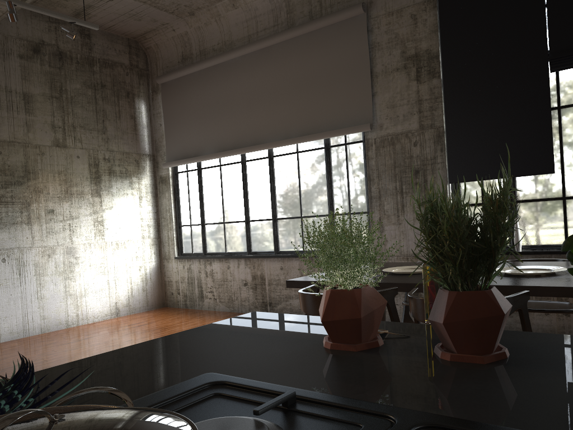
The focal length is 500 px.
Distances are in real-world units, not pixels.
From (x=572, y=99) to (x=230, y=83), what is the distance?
521 centimetres

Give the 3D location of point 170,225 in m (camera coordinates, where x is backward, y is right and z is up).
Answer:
(-9.72, -2.26, 0.11)

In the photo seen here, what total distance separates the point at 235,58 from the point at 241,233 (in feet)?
9.82

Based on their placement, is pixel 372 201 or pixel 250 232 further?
pixel 250 232

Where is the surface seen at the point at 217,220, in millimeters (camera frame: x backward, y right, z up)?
(-9082, -1265, 196)

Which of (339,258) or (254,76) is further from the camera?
(254,76)

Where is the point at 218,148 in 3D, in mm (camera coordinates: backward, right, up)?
(-8767, -1202, 1465)

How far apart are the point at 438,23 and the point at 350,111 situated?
1598mm

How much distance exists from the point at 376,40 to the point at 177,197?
190 inches

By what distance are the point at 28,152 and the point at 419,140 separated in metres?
6.03

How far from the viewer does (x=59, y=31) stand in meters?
8.41

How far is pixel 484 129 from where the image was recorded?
6.10m

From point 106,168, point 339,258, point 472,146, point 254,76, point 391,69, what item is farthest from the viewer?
point 106,168

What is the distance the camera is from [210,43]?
882 centimetres

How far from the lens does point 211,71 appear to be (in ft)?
28.8

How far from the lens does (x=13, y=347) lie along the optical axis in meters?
7.04

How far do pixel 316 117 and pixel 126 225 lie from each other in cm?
422

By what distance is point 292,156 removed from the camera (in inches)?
314

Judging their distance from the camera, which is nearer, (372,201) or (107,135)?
(372,201)

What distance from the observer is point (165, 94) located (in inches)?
375

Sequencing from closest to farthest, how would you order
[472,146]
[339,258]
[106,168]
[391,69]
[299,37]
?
[339,258]
[472,146]
[391,69]
[299,37]
[106,168]

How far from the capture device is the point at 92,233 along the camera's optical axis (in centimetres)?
874

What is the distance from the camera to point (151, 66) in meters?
9.82
